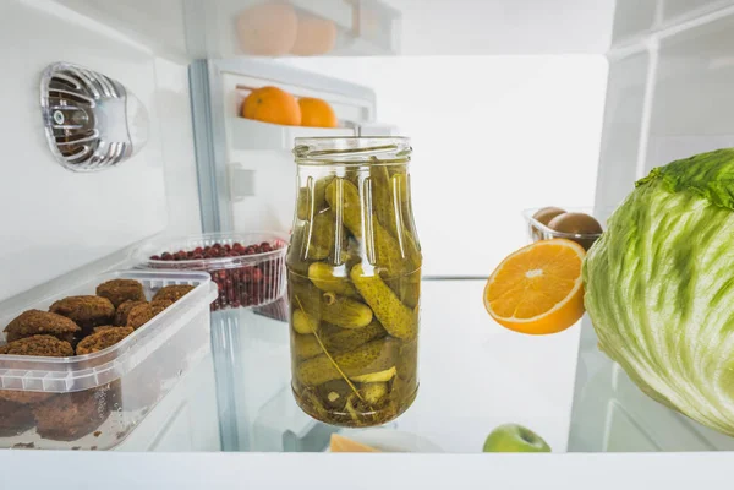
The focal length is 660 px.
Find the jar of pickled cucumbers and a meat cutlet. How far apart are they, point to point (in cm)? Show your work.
Jar of pickled cucumbers: pixel (354, 282), depth ~ 41.6 cm
Meat cutlet: pixel (72, 414), depth ~ 39.6 cm
Offset across the image ~ 18.7 cm
Depth offset = 41.6 - 39.6 = 2.0 cm
Distance = sqrt(offset across the image**2 + depth offset**2) = sqrt(18.7**2 + 2.0**2) = 18.8 cm
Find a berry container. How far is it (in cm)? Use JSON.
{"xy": [228, 265], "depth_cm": 62.8}
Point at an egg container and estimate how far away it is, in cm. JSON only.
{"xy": [549, 233], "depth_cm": 63.2}
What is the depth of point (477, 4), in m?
0.543
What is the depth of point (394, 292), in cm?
42.6
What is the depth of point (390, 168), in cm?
43.3
